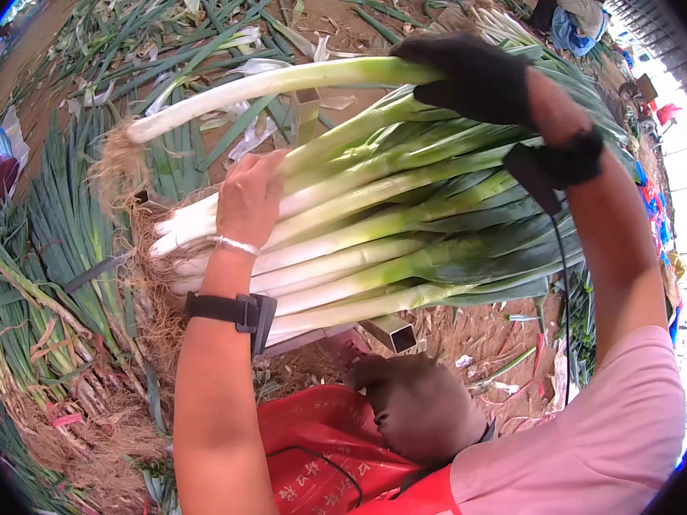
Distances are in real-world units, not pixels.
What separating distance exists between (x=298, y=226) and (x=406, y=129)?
0.180 metres

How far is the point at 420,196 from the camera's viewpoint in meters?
0.292

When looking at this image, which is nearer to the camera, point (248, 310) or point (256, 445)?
point (256, 445)

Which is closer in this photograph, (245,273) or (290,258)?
(245,273)

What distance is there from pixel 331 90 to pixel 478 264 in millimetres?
696

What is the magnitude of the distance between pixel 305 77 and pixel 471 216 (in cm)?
23.5

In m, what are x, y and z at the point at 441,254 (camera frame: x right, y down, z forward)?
(0.114, -0.003, 0.294)

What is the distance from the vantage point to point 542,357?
33.26 inches

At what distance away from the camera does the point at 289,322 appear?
0.334 m

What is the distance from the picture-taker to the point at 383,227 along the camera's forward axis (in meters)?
0.301

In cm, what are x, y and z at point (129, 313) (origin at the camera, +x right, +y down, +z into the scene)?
(-53.8, 14.9, 49.3)

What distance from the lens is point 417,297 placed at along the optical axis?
11.81 inches

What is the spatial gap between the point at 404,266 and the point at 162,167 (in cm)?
66.4

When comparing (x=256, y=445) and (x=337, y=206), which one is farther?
(x=337, y=206)

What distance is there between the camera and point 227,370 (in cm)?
19.4

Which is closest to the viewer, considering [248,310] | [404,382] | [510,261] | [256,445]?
[256,445]

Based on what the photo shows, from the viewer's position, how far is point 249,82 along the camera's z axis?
190 millimetres

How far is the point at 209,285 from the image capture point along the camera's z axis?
233 millimetres

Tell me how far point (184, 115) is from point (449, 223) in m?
0.316

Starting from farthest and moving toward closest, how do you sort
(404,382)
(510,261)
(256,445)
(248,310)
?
(404,382) > (510,261) > (248,310) > (256,445)

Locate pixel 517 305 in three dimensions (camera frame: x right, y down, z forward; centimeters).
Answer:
(65.4, 18.4, 82.7)

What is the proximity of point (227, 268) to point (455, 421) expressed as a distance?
0.314 meters

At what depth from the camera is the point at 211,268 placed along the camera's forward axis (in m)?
0.244
